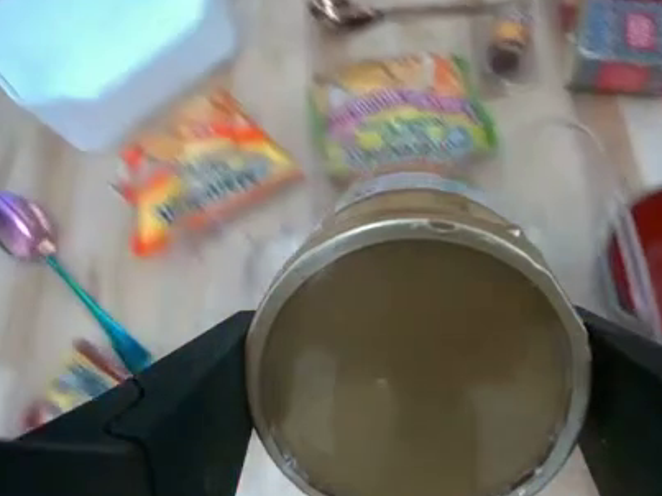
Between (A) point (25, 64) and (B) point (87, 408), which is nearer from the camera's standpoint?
(B) point (87, 408)

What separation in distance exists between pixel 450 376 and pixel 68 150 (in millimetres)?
489

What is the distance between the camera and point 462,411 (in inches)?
3.47

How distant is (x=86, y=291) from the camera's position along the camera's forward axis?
42.7 centimetres

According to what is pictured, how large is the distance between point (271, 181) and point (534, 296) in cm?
35.5

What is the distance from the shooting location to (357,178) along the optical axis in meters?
0.396

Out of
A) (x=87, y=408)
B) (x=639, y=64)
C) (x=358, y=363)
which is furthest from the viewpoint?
(x=639, y=64)

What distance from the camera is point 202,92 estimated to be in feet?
1.627

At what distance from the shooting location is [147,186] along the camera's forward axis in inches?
16.10

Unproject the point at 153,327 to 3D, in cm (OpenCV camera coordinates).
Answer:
(-13.2, 5.9, 40.6)

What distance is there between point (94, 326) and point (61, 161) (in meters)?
0.165

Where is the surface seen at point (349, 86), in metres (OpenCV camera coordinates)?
(0.015, -0.128, 0.419)

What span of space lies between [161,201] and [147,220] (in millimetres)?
18

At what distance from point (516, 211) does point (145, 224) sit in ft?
0.915

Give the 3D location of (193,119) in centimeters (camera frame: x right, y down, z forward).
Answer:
(-11.1, -10.5, 43.7)

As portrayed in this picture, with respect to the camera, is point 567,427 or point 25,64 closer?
point 567,427

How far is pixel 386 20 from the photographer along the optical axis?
502 millimetres

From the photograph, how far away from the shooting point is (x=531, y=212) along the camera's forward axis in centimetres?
39.9

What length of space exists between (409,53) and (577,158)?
178 mm

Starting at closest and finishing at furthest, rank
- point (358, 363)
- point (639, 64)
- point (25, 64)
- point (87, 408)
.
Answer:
1. point (87, 408)
2. point (358, 363)
3. point (639, 64)
4. point (25, 64)

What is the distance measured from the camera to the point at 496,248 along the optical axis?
0.080 metres

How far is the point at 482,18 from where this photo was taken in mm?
487

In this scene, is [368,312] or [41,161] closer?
[368,312]
